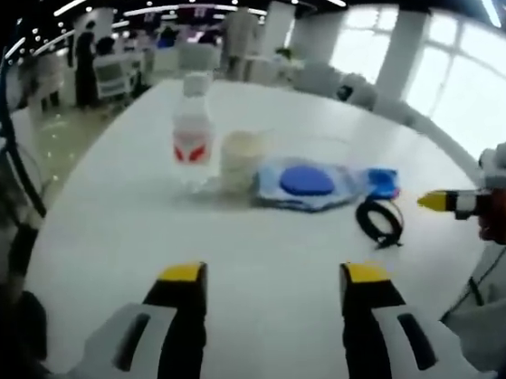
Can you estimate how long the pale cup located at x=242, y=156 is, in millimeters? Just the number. 97
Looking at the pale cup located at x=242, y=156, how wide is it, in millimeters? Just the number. 55
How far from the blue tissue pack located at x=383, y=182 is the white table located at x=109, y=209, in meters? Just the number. 0.546
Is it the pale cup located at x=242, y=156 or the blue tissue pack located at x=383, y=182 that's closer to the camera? pale cup
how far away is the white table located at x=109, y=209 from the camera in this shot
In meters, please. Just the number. 0.210
